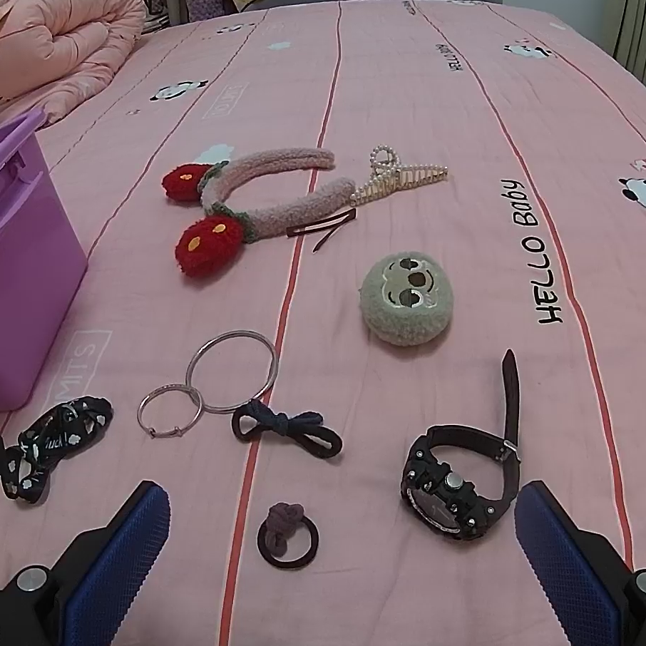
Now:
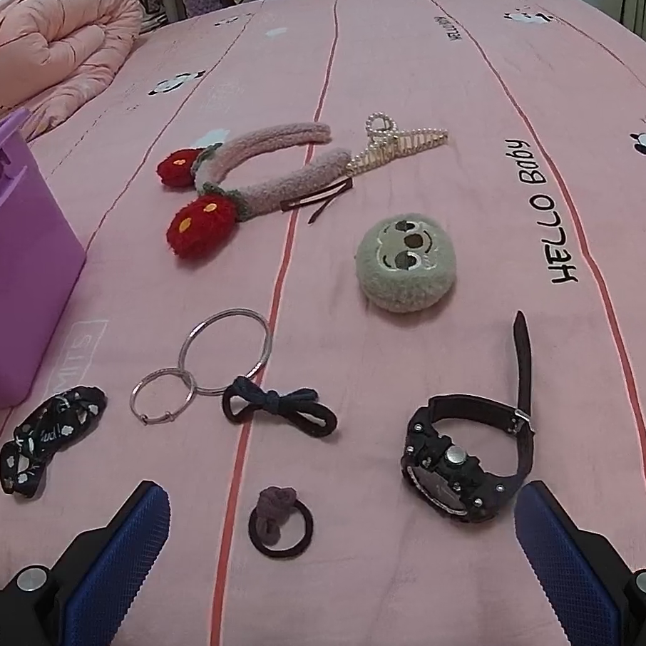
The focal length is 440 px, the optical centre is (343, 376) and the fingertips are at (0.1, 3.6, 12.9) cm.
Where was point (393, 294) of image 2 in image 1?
[396, 329]
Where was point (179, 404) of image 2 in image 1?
[187, 420]
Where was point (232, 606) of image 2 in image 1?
[240, 612]
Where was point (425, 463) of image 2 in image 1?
[426, 487]
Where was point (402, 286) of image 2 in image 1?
[405, 322]
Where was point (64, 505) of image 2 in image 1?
[68, 512]
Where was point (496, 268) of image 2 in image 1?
[488, 306]
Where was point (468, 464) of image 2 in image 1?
[464, 489]
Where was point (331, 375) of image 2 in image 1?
[333, 400]
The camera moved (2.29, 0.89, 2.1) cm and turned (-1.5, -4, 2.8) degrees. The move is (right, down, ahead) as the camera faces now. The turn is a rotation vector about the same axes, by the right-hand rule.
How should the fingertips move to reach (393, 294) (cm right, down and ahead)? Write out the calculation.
Match in image 1: (396, 329)
Lens distortion: small
Without the rotation = (396, 329) rotated by (1.5, 4, -2.8) degrees = (425, 313)
Parallax in x = 425 - 393 = 32 px
Pixels from centre = 425 - 343 = 82 px
Depth = (focal length × move right - pixels from centre × move ahead) / parallax = (440 × 2.29 - 82 × 2.1) / 32 = (1007.6 - 172.2) / 32 = 835.4 / 32 = 26.1 cm
Right of the camera ≈ 3.1 cm
Down from the camera ≈ -5.0 cm
Offset = (right, down, depth) - fingertips = (3.1, -5.0, 26.1) - (0.1, 3.6, 12.9) = (3.0, -8.6, 13.2) cm
If I closed now, would that point be between the fingertips? no
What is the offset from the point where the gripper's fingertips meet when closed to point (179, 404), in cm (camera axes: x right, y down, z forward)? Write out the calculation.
Match in image 1: (187, 420)
Lens distortion: small
Without the rotation = (187, 420) rotated by (1.5, 4, -2.8) degrees = (223, 414)
Parallax in x = 223 - 179 = 44 px
Pixels from centre = 223 - 343 = -120 px
Depth = (focal length × move right - pixels from centre × move ahead) / parallax = (440 × 2.29 - (-120) × 2.1) / 44 = (1007.6 - (-252)) / 44 = 1259.6 / 44 = 28.6 cm
Right of the camera ≈ -11.2 cm
Down from the camera ≈ 1.9 cm
Offset = (right, down, depth) - fingertips = (-11.2, 1.9, 28.6) - (0.1, 3.6, 12.9) = (-11.3, -1.7, 15.7) cm
If I closed now, would that point be between the fingertips? no
